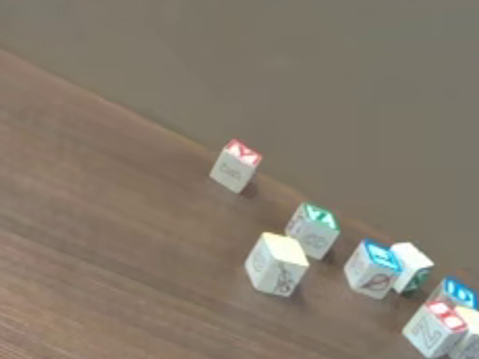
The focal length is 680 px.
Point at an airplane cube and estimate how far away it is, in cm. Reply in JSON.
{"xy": [374, 268], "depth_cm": 52.1}
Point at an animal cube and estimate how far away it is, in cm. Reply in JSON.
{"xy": [276, 260], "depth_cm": 45.5}
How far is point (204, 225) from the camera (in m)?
0.506
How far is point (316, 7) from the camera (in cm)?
56.9
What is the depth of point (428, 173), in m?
0.630
